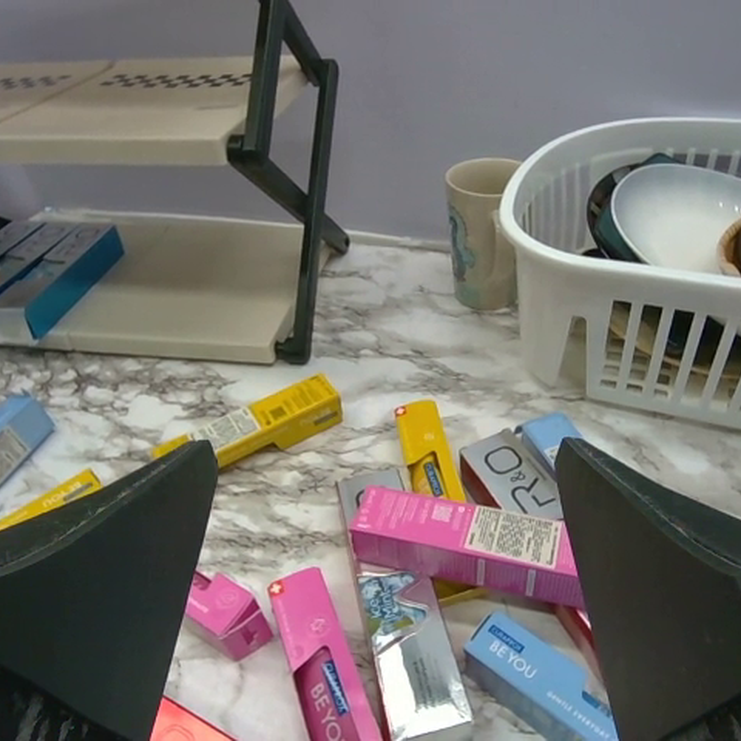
In the photo, does the pink carton at pixel (442, 539) lie right or left of the yellow carton at pixel (281, 420)? Right.
To get to the yellow carton at pixel (281, 420), what vertical direction in the photo does the pink carton at pixel (442, 539) need to move in? Up.
